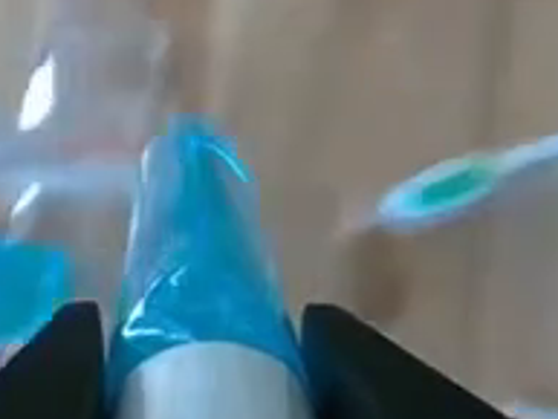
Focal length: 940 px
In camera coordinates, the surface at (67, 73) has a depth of 33.4 cm.
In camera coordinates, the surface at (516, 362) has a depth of 29.0 cm.
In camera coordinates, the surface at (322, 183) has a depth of 30.9 cm.
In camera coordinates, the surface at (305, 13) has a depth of 31.6 cm.
